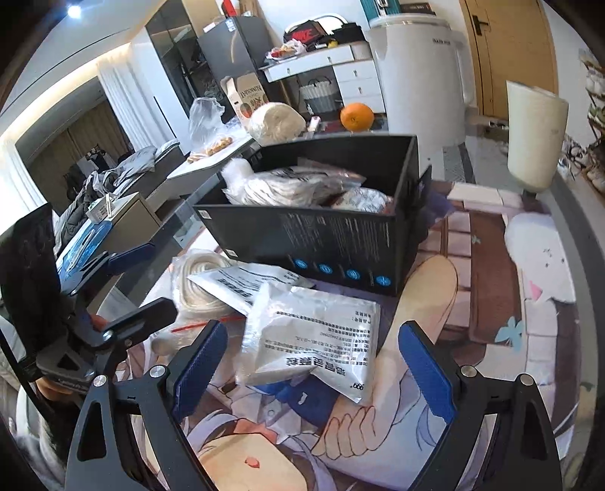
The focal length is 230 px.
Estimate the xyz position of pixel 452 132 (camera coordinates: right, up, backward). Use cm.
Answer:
(21.7, 20.2, -27.5)

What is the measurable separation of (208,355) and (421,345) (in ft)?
0.295

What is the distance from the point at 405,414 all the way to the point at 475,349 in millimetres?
60

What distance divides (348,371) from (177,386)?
8.9 cm

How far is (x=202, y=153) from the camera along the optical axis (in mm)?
1035

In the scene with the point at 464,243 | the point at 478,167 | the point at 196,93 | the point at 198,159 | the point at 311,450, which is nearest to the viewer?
the point at 311,450

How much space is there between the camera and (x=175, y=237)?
1.069ft

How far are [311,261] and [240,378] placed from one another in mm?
94

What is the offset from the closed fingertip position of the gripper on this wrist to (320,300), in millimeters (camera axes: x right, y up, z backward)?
(3, 13, -7)

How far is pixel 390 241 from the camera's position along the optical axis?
11.8 centimetres

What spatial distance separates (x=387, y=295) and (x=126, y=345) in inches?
6.81

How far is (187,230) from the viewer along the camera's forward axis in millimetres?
327

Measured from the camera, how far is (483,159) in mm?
244

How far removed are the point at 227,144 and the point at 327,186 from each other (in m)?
1.078

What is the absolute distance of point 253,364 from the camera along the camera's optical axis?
0.356ft

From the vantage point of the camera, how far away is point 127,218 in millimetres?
540

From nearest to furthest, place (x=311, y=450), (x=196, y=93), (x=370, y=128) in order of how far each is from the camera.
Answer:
1. (x=311, y=450)
2. (x=370, y=128)
3. (x=196, y=93)

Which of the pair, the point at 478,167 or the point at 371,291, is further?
the point at 478,167

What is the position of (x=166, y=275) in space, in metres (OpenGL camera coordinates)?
(-0.193, -0.018, -0.260)

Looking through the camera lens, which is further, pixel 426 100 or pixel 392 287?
pixel 426 100

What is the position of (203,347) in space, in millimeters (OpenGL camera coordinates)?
(-46, -36, -85)

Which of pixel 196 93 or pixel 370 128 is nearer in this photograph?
pixel 370 128

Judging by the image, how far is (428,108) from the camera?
0.841 feet

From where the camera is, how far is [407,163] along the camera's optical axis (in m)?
0.133

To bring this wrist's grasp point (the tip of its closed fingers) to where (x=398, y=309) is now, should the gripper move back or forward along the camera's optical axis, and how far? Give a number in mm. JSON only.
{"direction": "forward", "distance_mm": 20}

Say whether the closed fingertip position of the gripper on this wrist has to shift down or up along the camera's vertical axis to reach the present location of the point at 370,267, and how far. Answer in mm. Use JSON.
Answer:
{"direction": "up", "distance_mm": 33}

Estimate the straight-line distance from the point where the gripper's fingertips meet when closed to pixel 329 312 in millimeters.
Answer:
11
